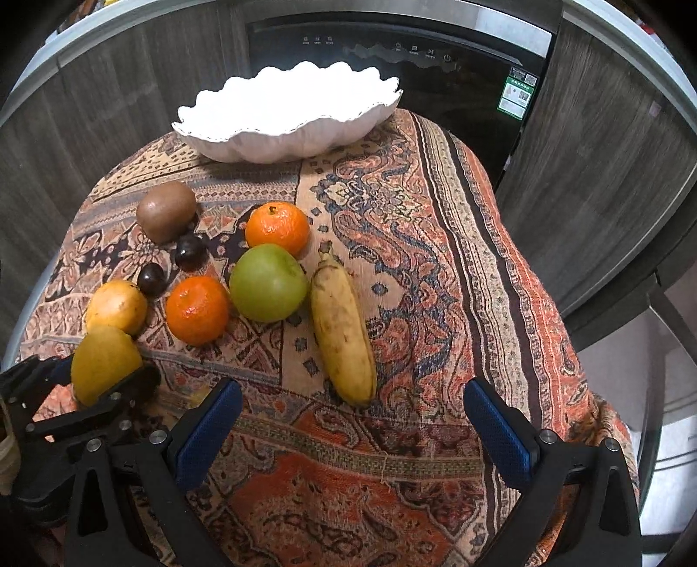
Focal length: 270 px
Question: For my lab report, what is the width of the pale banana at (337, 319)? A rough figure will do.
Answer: 0.03 m

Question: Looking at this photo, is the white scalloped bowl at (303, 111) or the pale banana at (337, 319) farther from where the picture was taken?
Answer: the white scalloped bowl

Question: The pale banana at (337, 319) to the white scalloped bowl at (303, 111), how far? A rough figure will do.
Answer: 0.33 m

